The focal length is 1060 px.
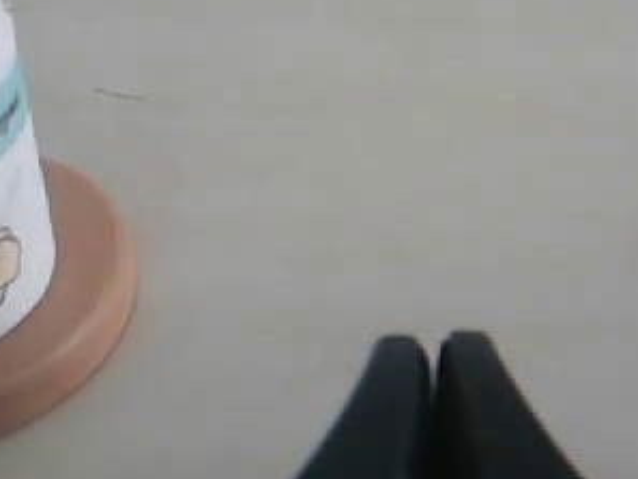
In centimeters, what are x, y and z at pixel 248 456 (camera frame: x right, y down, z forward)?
(-2.0, 6.3, 32.5)

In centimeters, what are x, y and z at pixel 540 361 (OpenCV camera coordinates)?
(7.2, 4.0, 34.6)

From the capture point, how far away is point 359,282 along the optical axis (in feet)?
1.241

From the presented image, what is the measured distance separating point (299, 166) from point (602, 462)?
175 mm

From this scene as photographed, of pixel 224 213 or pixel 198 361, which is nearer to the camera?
pixel 198 361

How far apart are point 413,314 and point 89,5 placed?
267 millimetres

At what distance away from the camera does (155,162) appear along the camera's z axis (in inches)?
17.16

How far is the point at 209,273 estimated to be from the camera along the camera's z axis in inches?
15.13

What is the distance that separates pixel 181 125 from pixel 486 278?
0.506ft

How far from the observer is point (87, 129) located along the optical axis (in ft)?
1.489

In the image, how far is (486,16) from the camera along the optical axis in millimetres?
524

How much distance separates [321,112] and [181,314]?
128mm

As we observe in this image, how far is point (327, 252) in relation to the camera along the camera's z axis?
0.391m

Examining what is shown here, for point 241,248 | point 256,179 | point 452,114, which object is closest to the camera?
point 241,248

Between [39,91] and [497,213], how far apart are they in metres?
0.211

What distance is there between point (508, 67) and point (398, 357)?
392 millimetres

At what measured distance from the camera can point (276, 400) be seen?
0.339 m

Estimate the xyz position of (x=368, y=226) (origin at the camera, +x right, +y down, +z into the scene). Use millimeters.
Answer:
(19, -5, 401)

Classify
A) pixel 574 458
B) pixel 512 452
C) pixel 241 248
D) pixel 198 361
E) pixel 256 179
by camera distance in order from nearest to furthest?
1. pixel 512 452
2. pixel 574 458
3. pixel 198 361
4. pixel 241 248
5. pixel 256 179

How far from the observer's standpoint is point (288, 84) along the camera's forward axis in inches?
18.82

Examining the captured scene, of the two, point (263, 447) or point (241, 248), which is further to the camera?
point (241, 248)

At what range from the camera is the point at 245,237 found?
39.9 centimetres
